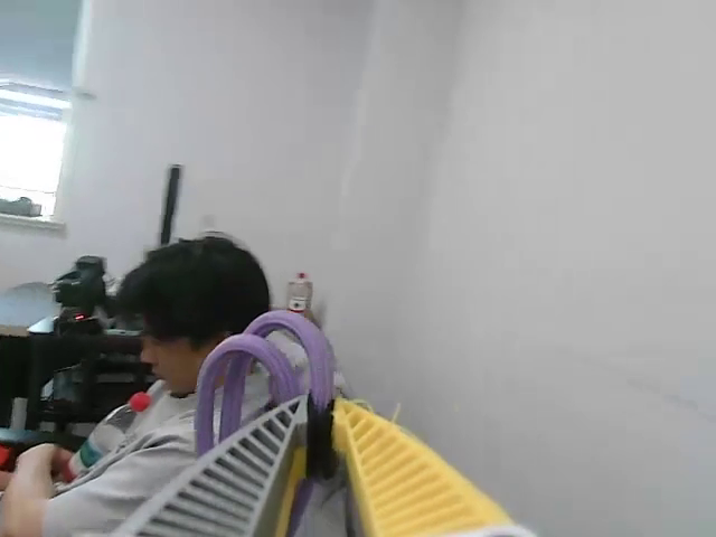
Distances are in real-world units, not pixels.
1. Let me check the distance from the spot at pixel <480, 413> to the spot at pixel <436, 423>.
0.22 metres
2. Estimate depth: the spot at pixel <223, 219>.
2.59 metres
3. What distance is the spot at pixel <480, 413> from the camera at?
1.27 metres
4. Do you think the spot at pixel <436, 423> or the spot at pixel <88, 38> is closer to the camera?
the spot at pixel <436, 423>
